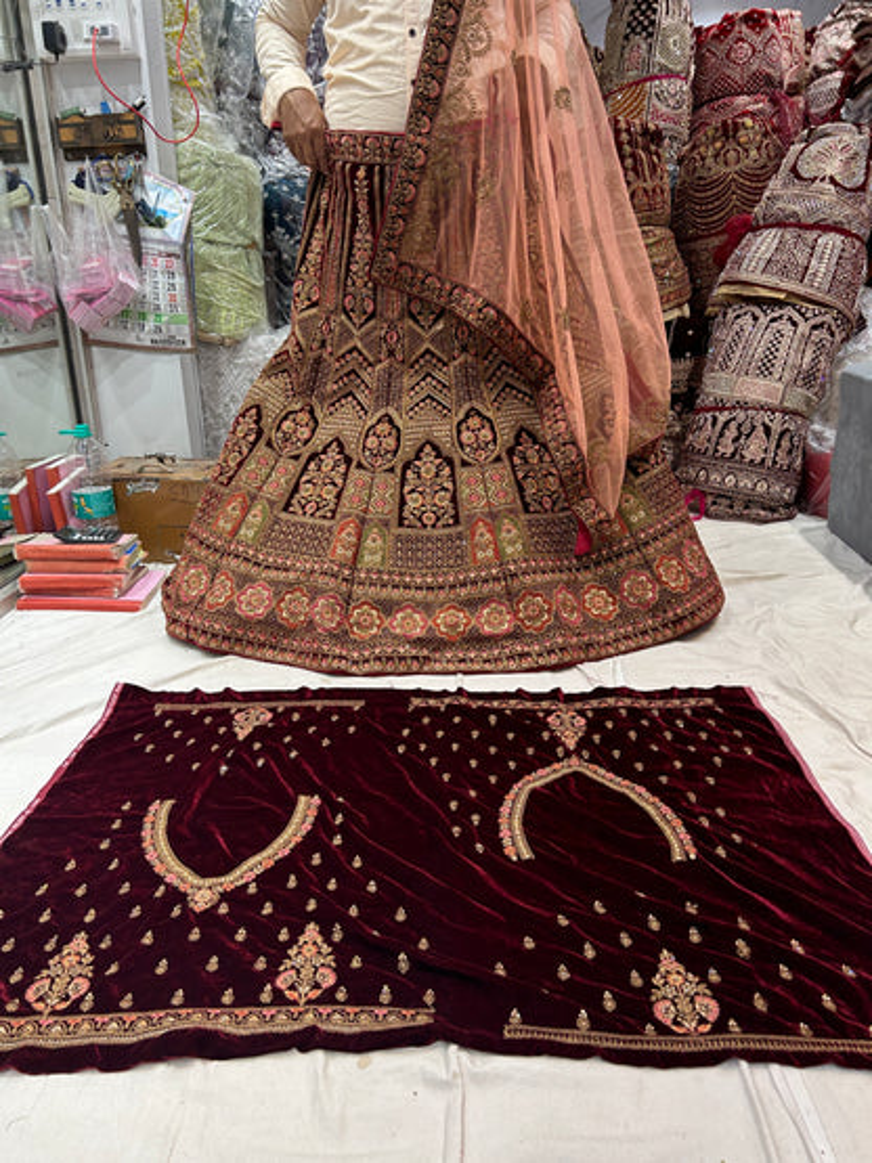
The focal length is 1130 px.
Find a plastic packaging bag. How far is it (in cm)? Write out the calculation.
Pixel: (93, 262)
Opposite edges: (89, 166), (99, 327)
Size in the image = √((99 − 89)² + (327 − 166)²) = 161 px
True size ≈ 40.3 cm
Distance = focal length × true size ÷ size in the image = 1130 × 40.3 ÷ 161 = 282.9 cm
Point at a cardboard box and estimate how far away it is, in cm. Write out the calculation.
Pixel: (158, 499)
Opposite edges: (158, 457), (158, 560)
Size in the image = 560 − 457 = 103 px
True size ≈ 22.7 cm
Distance = focal length × true size ÷ size in the image = 1130 × 22.7 ÷ 103 = 249.0 cm
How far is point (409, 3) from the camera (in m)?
1.917
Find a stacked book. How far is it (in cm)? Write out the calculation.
Pixel: (84, 575)
Opposite edges: (24, 573), (164, 575)
Size in the image = √((164 − 24)² + (575 − 573)²) = 140 px
True size ≈ 28.6 cm
Distance = focal length × true size ÷ size in the image = 1130 × 28.6 ÷ 140 = 230.8 cm
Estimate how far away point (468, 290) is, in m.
1.974
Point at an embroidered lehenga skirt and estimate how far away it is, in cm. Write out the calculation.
Pixel: (416, 491)
Opposite edges: (265, 369), (625, 650)
Size in the image = √((625 − 265)² + (650 − 369)²) = 457 px
True size ≈ 82.7 cm
Distance = focal length × true size ÷ size in the image = 1130 × 82.7 ÷ 457 = 204.5 cm
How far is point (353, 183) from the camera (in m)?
2.023
